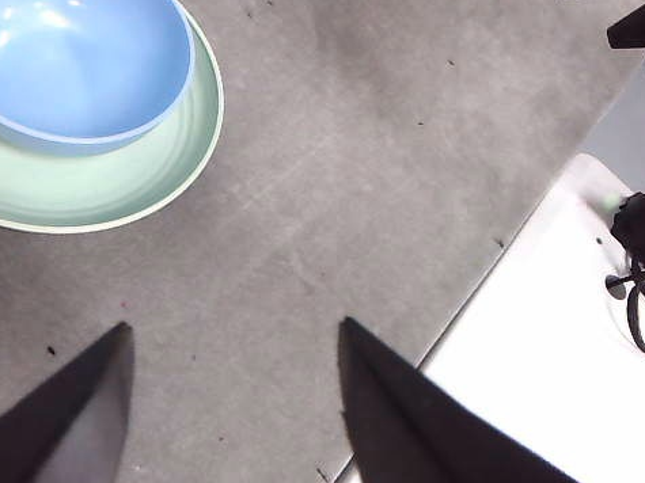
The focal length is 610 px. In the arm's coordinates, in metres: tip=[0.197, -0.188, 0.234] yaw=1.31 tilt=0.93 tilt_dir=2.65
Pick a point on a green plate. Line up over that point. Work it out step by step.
Green plate: at (8, 186)
Spot straight below the gripper: (109, 470)
Gap right in the image ≈ -0.071 m
Gap up in the image ≈ 0.135 m
Image right, in the arm's axes = (cos(yaw), sin(yaw)) = (cos(1.31), sin(1.31)) = (0.258, 0.966)
Image up, in the arm's axes = (-sin(yaw), cos(yaw)) = (-0.966, 0.258)
Move = gap right * image right + gap up * image up = -0.071 * (0.258, 0.966) + 0.135 * (-0.966, 0.258) = (-0.149, -0.034) m
Goal = tip + move = (0.197, -0.188) + (-0.149, -0.034) = (0.048, -0.222) m
Distance to move = sqrt((-0.149)^2 + (-0.034)^2) = 0.153 m
Lined up to begin with (within 0.02 m)? 0.153 >= 0.02, so no
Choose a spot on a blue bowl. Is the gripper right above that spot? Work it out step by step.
Blue bowl: at (60, 41)
Spot straight below the gripper: (109, 470)
Gap right in the image ≈ -0.059 m
Gap up in the image ≈ 0.241 m
Image right, in the arm's axes = (cos(yaw), sin(yaw)) = (cos(1.31), sin(1.31)) = (0.258, 0.966)
Image up, in the arm's axes = (-sin(yaw), cos(yaw)) = (-0.966, 0.258)
Move = gap right * image right + gap up * image up = -0.059 * (0.258, 0.966) + 0.241 * (-0.966, 0.258) = (-0.248, 0.005) m
Goal = tip + move = (0.197, -0.188) + (-0.248, 0.005) = (-0.051, -0.183) m
Distance to move = sqrt((-0.248)^2 + 0.005^2) = 0.248 m
Lined up (within 0.02 m)? 0.248 >= 0.02, so no
